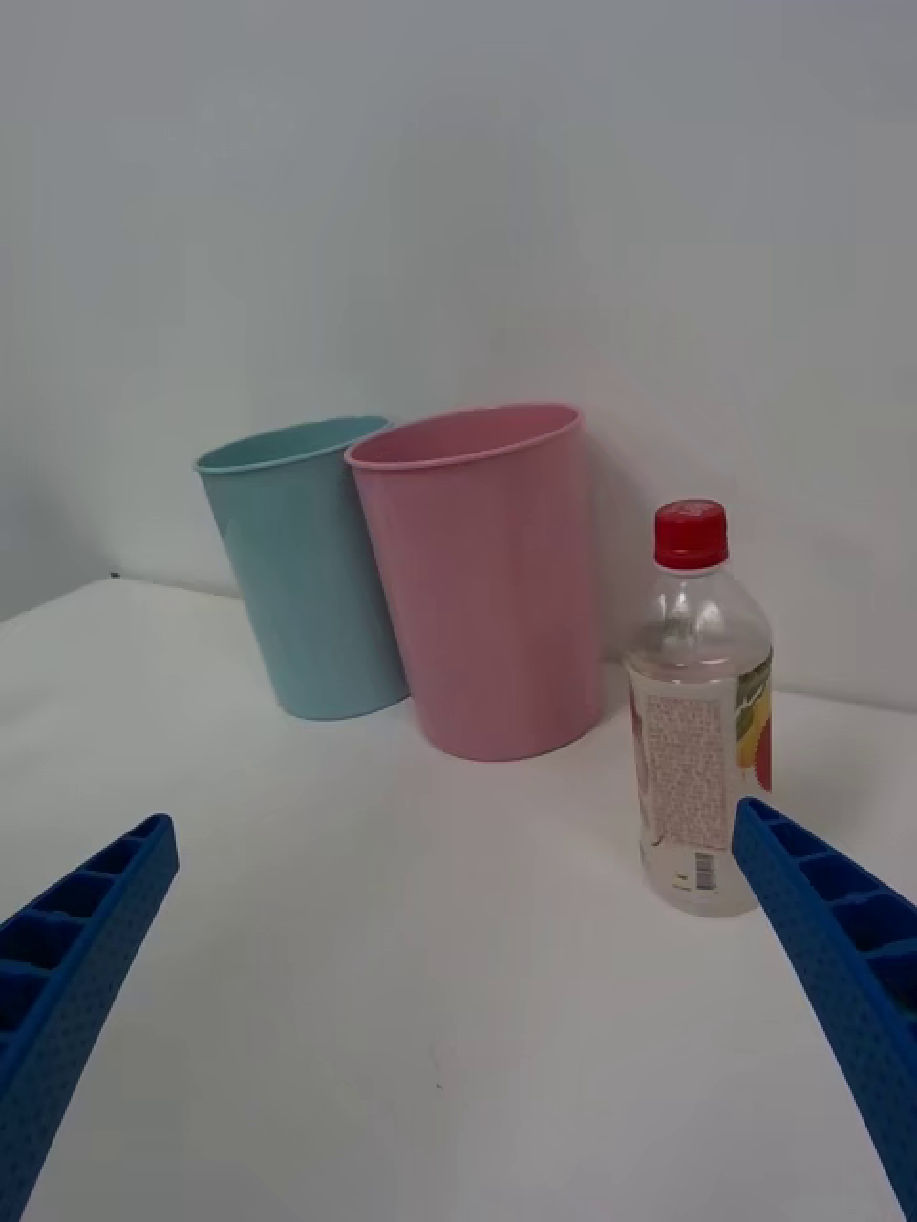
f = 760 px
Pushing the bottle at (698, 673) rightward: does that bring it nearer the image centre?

no

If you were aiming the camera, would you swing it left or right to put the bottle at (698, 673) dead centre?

right

